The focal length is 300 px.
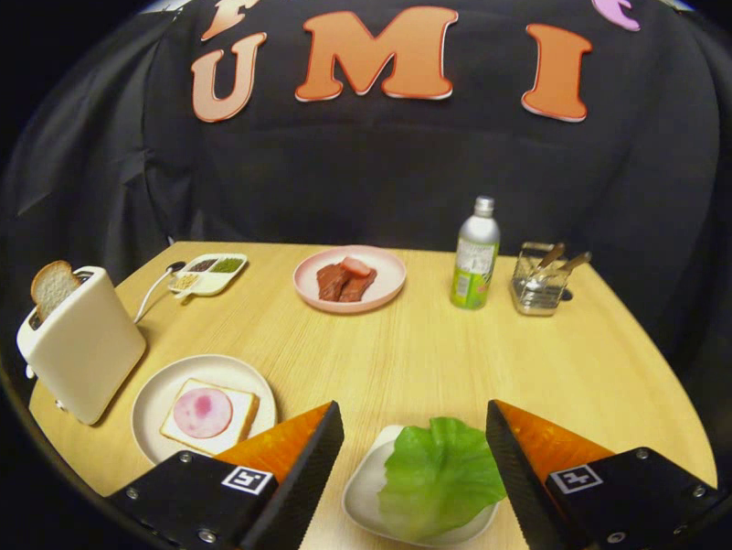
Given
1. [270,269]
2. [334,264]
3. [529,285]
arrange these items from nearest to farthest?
[529,285] → [334,264] → [270,269]

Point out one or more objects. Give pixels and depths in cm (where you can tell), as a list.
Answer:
- white plate (156,393)
- green lettuce leaf (440,476)
- cream toaster (84,346)
- wooden table (419,355): 38.1 cm
- small white tray (366,501)
- small divided sauce dish (211,271): 60.4 cm

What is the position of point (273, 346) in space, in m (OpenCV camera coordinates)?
(-0.139, 0.117, 0.416)

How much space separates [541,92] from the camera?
445 millimetres

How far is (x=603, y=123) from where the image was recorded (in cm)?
42.8

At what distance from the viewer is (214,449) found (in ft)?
0.767

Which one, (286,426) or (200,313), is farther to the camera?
(200,313)

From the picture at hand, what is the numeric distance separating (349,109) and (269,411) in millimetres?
687

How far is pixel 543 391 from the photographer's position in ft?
0.956

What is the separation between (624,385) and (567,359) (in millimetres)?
100

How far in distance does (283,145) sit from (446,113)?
42.2 centimetres

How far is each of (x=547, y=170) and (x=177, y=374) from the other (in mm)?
809

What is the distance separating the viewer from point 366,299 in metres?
0.505

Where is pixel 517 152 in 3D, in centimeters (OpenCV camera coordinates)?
(31.7, -31.4, 54.4)

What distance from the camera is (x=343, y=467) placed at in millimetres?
242

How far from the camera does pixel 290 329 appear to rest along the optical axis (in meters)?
0.450

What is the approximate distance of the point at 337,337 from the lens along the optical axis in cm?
43.0

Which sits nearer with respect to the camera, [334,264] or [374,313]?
[374,313]
